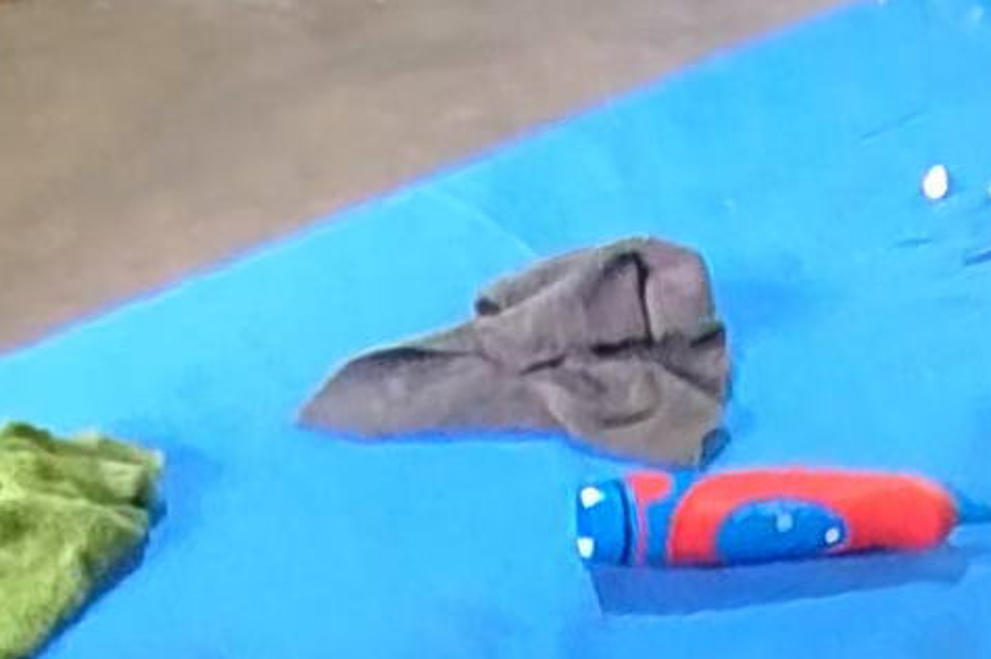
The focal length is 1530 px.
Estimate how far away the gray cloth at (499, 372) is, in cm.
59.4
